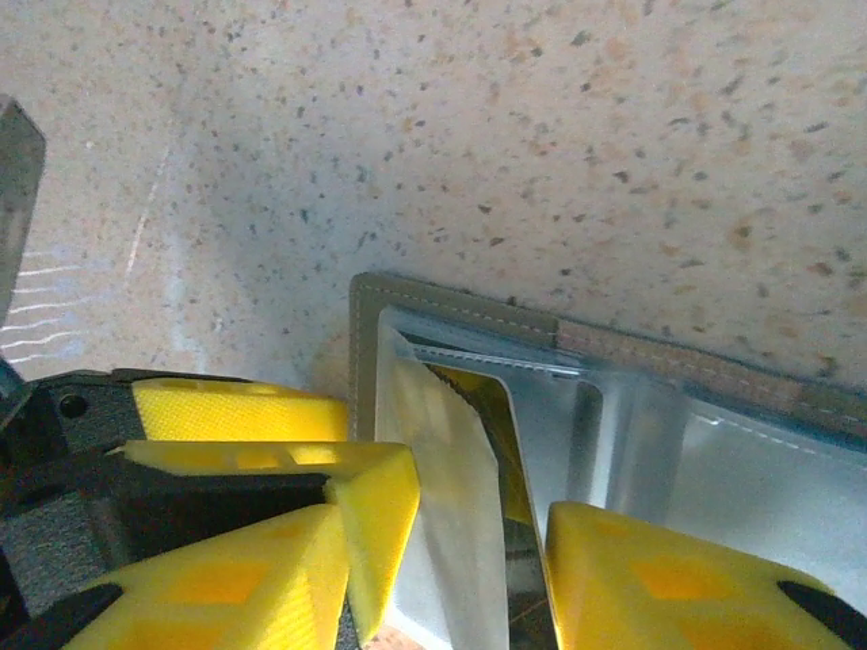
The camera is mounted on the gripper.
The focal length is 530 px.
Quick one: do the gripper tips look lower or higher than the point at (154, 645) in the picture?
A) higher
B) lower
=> A
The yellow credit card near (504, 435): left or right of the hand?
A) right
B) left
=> A
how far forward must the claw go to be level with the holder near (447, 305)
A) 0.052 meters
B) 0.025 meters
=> A
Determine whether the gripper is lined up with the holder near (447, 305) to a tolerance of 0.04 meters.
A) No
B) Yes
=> B
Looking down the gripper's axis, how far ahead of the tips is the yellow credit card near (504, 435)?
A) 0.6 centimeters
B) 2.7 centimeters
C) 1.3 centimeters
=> B
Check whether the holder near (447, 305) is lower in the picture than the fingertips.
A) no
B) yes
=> A
